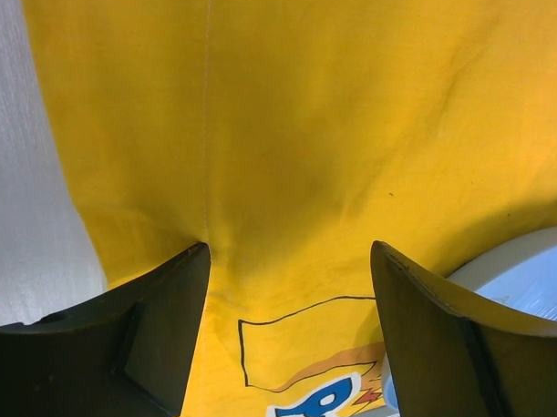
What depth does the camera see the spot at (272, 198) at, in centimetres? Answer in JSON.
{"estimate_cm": 13.9}
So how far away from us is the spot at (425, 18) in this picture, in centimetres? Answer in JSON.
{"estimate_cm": 11.3}
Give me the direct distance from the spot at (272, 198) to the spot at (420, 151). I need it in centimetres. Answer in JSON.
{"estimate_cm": 6.6}
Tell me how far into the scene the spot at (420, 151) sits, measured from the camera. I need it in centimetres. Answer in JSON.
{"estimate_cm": 14.8}
